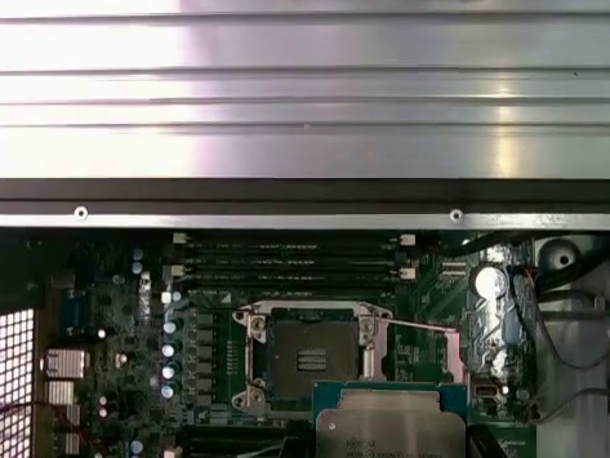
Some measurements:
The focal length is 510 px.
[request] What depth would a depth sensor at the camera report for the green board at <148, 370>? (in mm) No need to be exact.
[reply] 335 mm
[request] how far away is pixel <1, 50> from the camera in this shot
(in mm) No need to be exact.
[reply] 363 mm
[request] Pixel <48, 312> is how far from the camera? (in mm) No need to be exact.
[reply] 314 mm
